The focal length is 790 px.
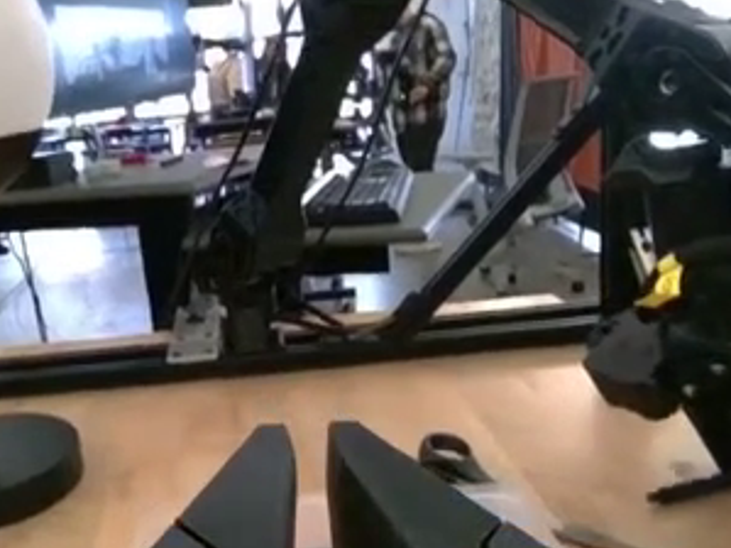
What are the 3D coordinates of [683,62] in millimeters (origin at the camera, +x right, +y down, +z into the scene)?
(173, -117, 481)

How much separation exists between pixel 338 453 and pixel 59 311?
11.254ft

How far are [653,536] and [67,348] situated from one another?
61.1 cm

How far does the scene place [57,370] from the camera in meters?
0.749

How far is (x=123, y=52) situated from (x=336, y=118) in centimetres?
89.6

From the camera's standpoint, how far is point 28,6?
19.25 inches

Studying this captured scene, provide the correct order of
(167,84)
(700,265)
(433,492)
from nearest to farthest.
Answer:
1. (433,492)
2. (700,265)
3. (167,84)

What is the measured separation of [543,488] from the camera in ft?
1.748

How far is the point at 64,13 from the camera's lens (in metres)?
1.208

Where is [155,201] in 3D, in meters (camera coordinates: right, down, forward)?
(-0.320, -0.110, 1.174)

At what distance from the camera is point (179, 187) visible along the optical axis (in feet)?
3.818

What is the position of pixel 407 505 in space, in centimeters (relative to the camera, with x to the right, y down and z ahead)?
(0.4, 2.3, 8.0)

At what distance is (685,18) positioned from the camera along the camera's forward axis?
49.0 centimetres

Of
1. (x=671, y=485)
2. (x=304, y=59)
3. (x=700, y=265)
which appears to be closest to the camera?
(x=700, y=265)

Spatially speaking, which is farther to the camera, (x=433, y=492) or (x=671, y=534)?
(x=671, y=534)

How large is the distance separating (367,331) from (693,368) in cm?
35.4

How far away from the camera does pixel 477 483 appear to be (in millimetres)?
530

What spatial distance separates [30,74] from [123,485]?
29.3 cm

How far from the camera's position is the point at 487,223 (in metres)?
0.780

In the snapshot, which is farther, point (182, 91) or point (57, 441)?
point (182, 91)

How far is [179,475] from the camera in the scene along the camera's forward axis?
1.848 feet

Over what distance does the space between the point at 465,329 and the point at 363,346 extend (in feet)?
0.368

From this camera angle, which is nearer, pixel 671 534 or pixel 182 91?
pixel 671 534
